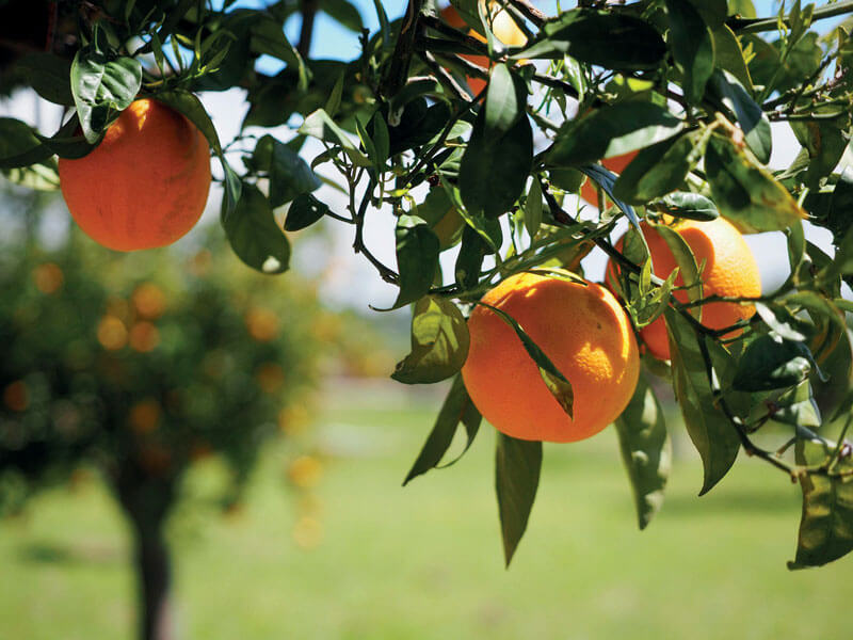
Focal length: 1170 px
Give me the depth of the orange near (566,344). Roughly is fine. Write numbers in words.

fifty-three centimetres

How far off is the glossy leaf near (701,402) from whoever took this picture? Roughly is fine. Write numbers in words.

fifty-one centimetres

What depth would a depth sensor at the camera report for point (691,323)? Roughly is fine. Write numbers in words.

fifty-one centimetres

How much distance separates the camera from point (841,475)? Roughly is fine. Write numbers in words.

fifty centimetres

